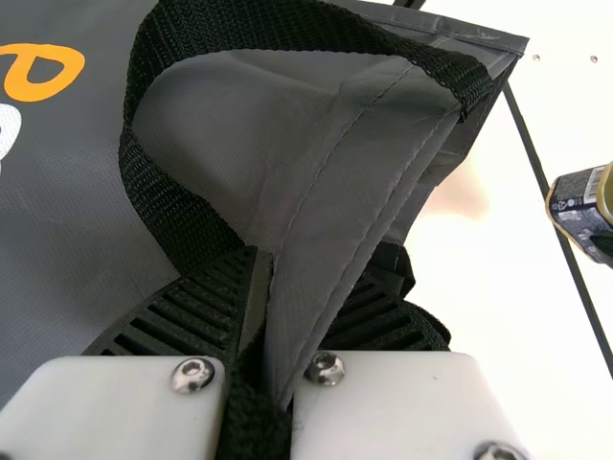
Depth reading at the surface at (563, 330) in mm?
418 mm
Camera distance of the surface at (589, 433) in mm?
388 mm
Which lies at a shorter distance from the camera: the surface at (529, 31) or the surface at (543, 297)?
the surface at (543, 297)
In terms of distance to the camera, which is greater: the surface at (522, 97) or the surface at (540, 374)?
the surface at (522, 97)
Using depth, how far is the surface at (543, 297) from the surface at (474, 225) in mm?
113 mm
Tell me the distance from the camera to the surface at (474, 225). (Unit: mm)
427 mm
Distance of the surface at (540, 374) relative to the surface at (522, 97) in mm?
360 mm
